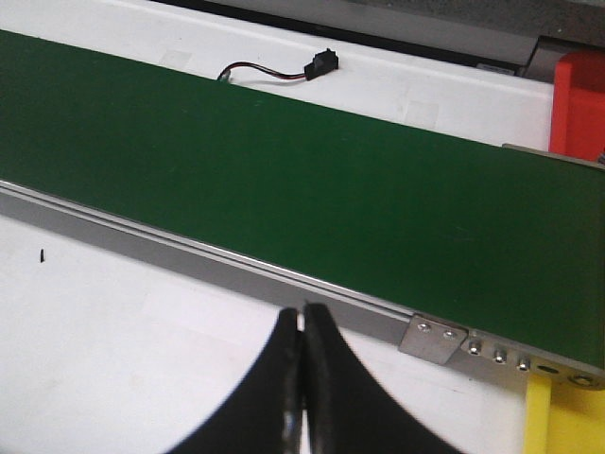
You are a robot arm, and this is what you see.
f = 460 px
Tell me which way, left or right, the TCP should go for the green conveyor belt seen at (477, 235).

Right, I think.

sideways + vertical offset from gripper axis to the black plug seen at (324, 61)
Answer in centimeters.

The in-plane displacement from the gripper axis to the black plug seen at (324, 61) amounts to 2.1 cm right and 5.0 cm up.

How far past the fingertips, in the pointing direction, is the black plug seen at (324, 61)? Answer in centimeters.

43.0 cm more.

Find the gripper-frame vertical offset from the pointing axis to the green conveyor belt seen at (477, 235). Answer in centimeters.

In the gripper's frame, the vertical correction needed to align with the green conveyor belt seen at (477, 235) is 5.2 cm down.

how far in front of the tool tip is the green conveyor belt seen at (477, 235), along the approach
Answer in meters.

0.192 m.

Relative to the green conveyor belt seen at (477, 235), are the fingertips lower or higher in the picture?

In the picture, the fingertips appear lower than the green conveyor belt seen at (477, 235).

